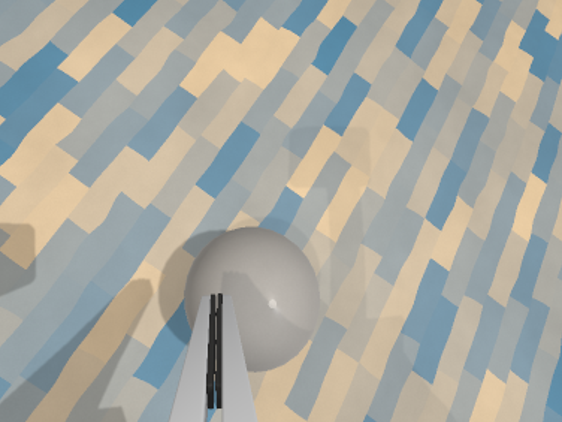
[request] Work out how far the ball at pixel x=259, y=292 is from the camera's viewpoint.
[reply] about 146 millimeters
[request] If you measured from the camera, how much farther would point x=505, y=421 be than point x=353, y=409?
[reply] about 35 millimeters
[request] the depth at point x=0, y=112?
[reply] about 171 millimeters
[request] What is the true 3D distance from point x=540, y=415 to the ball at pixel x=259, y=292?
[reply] about 234 millimeters
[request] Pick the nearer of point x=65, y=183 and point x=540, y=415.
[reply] point x=65, y=183
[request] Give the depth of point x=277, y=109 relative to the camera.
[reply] about 231 millimeters
